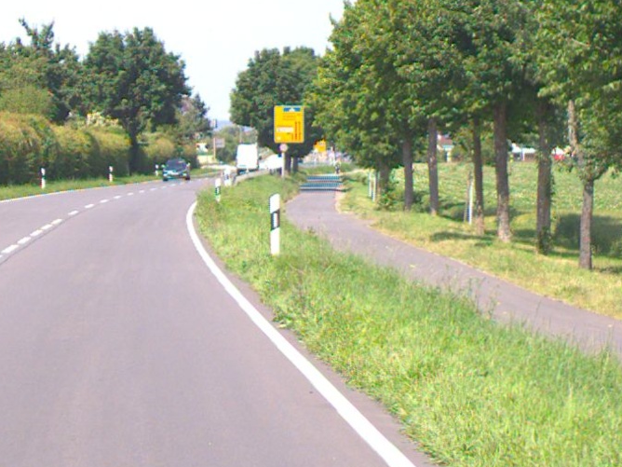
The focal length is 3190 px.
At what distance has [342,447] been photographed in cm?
1690

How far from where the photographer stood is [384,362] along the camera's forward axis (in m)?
22.3

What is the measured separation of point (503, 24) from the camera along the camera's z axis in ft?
248

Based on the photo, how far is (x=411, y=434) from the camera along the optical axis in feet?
57.9

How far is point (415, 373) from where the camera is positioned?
818 inches

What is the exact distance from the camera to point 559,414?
16.5 meters

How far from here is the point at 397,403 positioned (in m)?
19.6

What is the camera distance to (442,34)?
75675 mm
